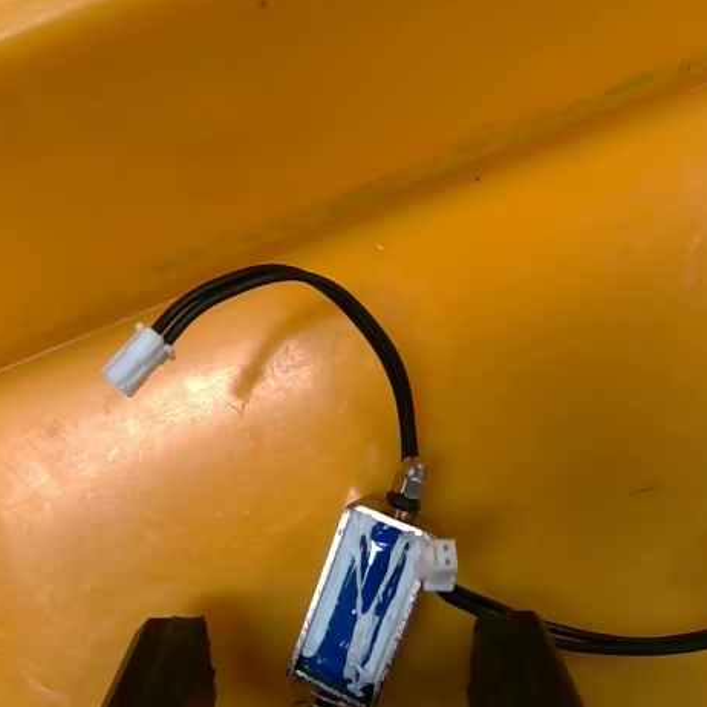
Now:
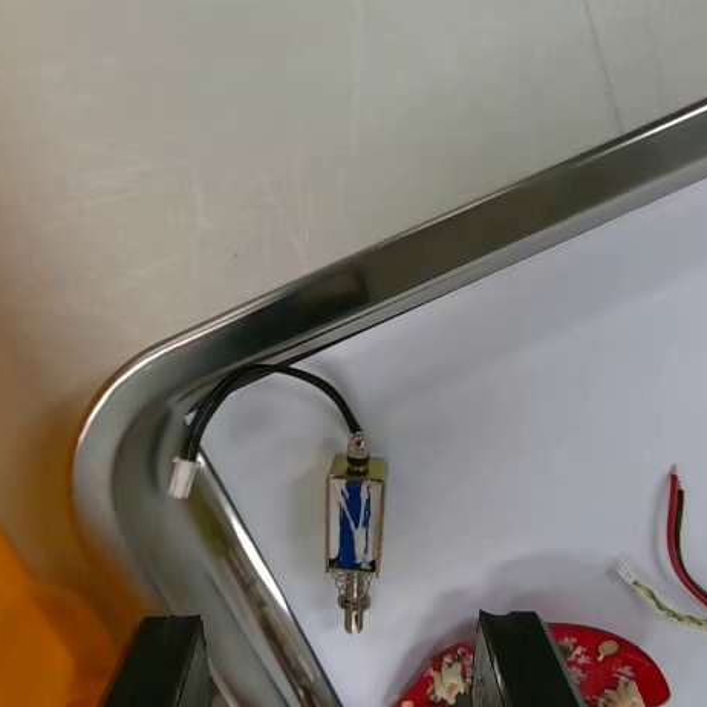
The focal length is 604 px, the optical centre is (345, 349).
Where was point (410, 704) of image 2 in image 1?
out of view
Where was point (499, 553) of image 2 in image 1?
out of view
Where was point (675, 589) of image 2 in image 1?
out of view
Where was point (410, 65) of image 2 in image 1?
out of view
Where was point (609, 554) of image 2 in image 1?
out of view
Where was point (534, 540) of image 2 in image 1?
out of view
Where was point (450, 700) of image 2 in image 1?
out of view
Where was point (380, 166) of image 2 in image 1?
out of view
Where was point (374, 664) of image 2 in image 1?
out of view
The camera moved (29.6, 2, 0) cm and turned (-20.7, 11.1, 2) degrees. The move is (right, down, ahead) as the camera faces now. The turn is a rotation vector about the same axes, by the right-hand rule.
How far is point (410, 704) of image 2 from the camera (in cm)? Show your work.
In image 1: out of view, so can't triangulate
Estimated depth ~ 18.7 cm
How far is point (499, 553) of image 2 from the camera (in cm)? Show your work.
In image 1: out of view, so can't triangulate
Estimated depth ~ 18.5 cm
